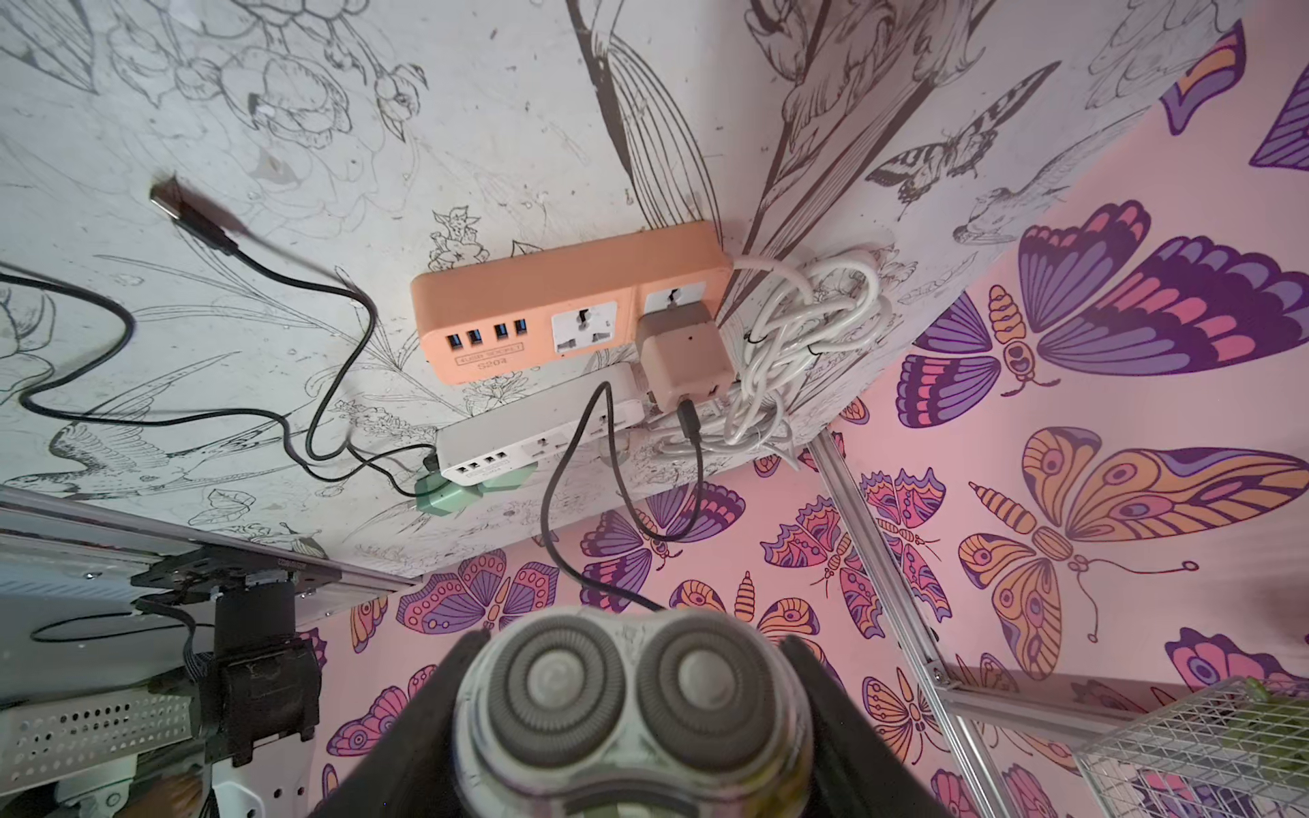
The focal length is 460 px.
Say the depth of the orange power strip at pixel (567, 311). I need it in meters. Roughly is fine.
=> 0.23 meters
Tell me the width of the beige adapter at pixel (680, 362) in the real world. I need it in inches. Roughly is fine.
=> 2 inches
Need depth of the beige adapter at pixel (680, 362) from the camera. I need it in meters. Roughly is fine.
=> 0.24 meters
